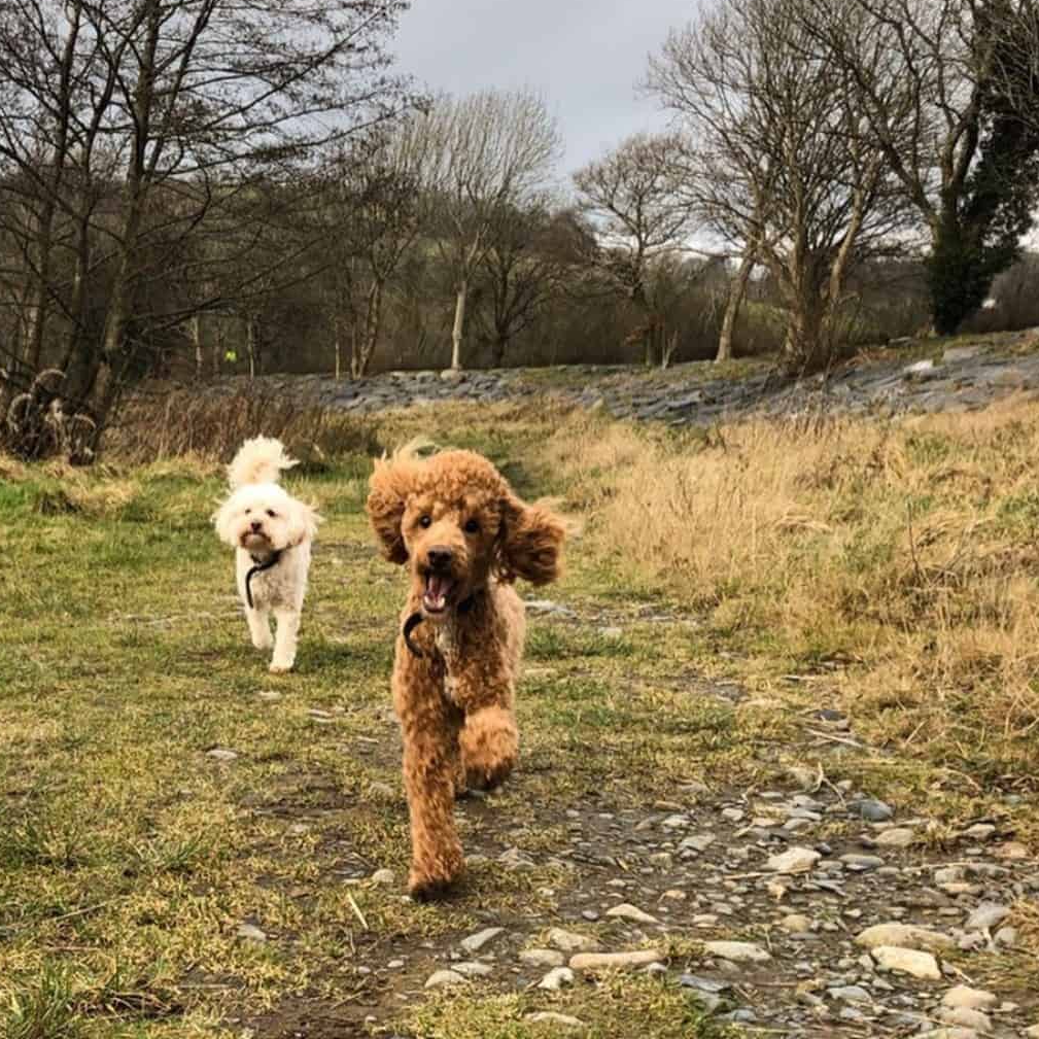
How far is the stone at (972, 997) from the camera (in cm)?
253.7
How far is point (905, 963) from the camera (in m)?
2.748
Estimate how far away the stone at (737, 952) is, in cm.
282.6
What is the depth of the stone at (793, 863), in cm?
347.2
